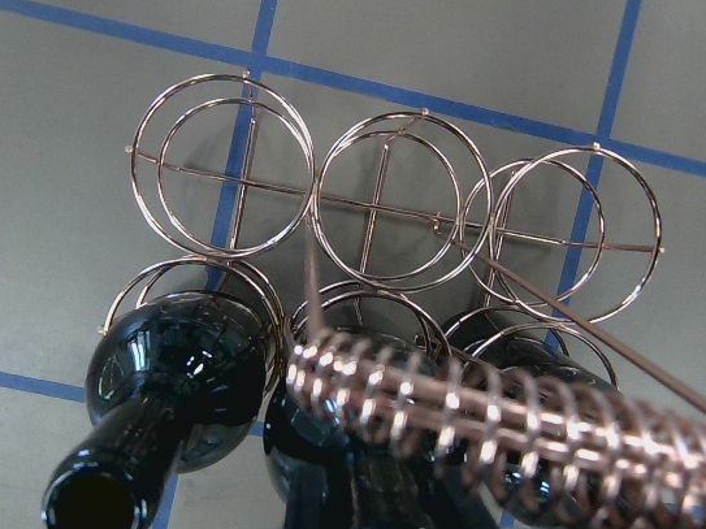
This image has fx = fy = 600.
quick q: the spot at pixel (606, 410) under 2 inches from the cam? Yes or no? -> No
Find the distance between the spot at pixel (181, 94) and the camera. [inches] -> 15.2
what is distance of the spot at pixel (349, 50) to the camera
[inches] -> 15.5
